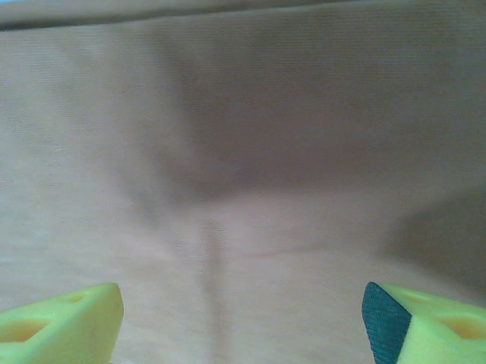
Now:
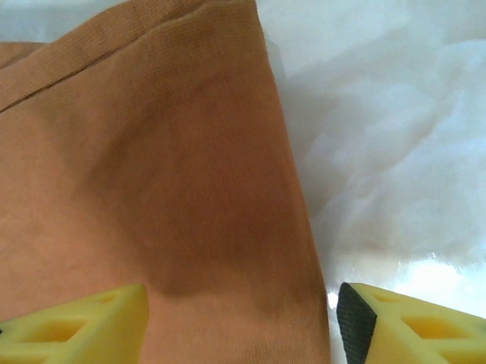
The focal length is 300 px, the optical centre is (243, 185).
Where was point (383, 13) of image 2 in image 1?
out of view
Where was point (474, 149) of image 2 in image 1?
out of view
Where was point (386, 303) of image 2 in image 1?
on the gripper
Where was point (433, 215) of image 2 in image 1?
out of view
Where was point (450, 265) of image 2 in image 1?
out of view
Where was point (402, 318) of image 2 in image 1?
on the gripper
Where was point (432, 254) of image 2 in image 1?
out of view
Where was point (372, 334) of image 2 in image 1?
on the gripper
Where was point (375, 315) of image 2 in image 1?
on the gripper
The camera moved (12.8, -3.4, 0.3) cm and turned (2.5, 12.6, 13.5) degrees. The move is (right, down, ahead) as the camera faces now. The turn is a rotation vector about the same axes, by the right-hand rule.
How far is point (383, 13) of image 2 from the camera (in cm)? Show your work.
Match in image 1: out of view, so can't triangulate
Estimated depth ≈ 9.2 cm
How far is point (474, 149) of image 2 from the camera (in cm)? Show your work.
Match in image 1: out of view, so can't triangulate
Estimated depth ≈ 9.3 cm
